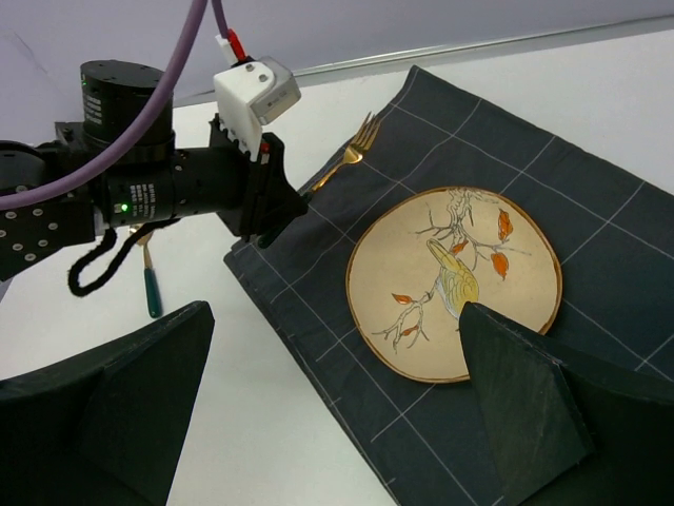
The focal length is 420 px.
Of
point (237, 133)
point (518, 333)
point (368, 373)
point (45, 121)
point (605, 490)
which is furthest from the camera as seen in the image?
point (45, 121)

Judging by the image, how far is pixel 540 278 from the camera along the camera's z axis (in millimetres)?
370

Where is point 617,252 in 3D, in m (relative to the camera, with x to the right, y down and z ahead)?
(0.254, 0.001, 0.367)

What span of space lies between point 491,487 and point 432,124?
0.39 m

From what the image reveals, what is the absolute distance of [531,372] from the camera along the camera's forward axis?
0.302 feet

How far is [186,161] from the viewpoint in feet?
1.07

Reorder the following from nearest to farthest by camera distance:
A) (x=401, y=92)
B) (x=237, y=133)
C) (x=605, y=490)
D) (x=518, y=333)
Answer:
(x=605, y=490)
(x=518, y=333)
(x=237, y=133)
(x=401, y=92)

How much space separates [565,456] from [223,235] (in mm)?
532

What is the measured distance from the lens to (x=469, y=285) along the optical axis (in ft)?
1.31

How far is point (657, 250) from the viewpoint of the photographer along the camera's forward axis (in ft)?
1.17

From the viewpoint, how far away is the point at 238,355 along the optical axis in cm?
47.8

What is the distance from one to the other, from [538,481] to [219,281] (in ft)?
1.60

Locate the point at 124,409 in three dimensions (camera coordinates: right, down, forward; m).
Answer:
(-0.045, 0.034, 0.090)

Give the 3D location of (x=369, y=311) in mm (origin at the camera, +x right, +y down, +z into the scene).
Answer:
(36, 61, 420)

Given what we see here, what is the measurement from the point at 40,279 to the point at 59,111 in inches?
14.31

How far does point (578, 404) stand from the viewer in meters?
0.07

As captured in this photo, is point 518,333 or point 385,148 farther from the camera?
point 385,148

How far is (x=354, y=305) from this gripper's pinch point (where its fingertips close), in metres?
0.28

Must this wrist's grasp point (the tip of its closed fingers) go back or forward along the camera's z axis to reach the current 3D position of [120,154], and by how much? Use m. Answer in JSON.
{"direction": "forward", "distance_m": 0.097}

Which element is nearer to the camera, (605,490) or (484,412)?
(605,490)

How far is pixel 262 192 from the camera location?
37.0cm

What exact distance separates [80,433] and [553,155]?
469 millimetres

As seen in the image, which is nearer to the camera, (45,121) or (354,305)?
(354,305)

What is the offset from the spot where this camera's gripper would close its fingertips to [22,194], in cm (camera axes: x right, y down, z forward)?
(-18.1, -5.4, 8.9)

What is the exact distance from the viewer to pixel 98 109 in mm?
262

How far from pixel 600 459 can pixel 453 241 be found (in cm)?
37.0

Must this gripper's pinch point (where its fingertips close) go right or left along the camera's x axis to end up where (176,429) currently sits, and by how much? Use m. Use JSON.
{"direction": "left", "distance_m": 0.045}
